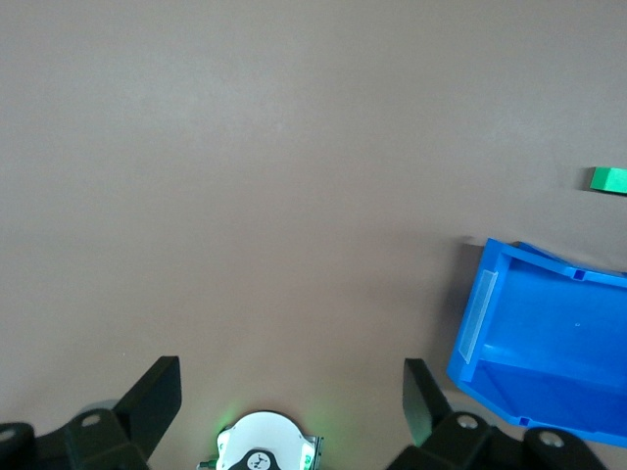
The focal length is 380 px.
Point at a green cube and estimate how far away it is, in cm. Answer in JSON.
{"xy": [609, 178], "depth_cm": 56.5}
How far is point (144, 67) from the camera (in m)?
0.60
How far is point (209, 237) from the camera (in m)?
0.65
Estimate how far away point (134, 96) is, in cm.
60.8
